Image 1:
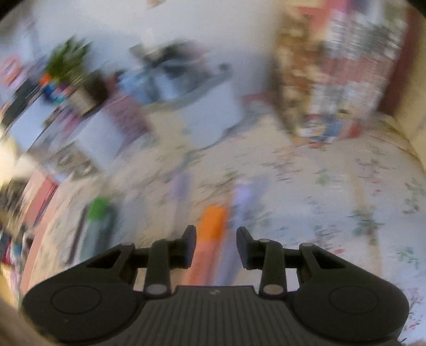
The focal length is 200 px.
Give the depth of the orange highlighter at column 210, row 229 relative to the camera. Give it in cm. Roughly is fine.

about 19 cm

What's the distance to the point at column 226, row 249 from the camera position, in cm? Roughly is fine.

about 18 cm

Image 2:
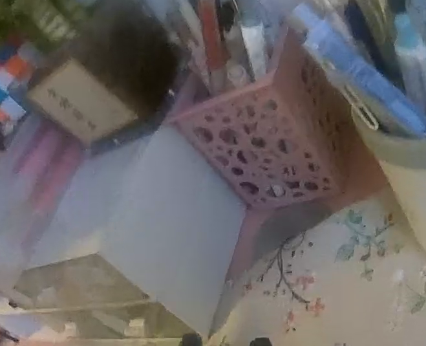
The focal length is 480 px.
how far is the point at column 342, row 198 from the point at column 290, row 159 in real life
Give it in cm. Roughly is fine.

about 4 cm

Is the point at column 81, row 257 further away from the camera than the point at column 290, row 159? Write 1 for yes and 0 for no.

0

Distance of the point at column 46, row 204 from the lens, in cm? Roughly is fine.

about 30 cm

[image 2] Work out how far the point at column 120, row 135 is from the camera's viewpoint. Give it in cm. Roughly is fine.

about 29 cm

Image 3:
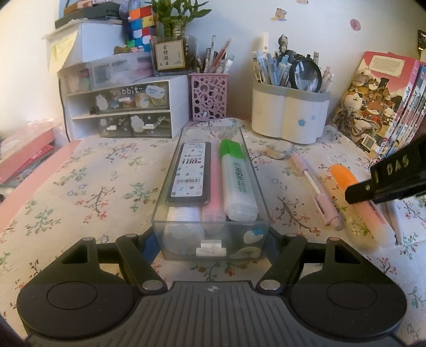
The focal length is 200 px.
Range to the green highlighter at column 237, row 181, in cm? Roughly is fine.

about 14 cm

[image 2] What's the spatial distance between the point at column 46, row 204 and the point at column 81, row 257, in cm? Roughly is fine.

about 7 cm

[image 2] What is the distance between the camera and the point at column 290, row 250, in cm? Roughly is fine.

about 26 cm

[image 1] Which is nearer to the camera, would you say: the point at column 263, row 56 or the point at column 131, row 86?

the point at column 131, row 86

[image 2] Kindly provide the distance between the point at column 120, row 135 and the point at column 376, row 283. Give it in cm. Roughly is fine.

about 17 cm

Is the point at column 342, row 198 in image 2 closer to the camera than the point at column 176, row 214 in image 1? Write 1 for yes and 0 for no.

0

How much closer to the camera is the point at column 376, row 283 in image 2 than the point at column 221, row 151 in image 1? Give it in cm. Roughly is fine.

4 cm

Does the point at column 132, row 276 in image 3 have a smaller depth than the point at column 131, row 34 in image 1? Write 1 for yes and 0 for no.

1

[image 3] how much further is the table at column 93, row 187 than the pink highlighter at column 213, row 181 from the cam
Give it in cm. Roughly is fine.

about 5 cm

